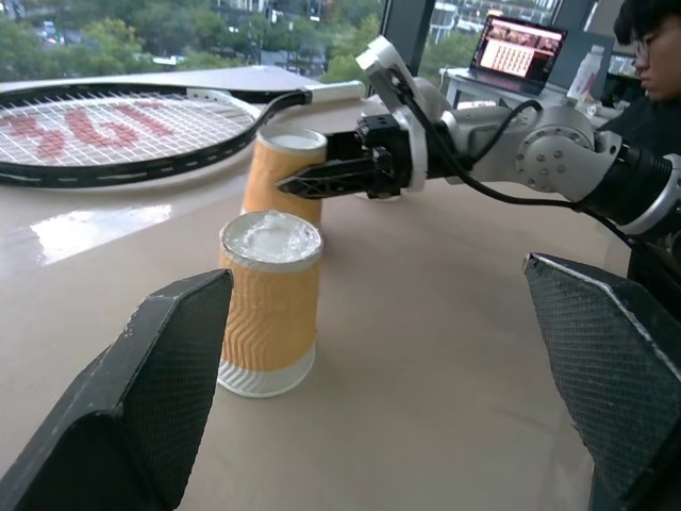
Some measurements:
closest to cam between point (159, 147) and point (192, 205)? Point (192, 205)
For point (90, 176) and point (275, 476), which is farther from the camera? Point (90, 176)
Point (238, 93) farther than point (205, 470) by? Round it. 45 centimeters
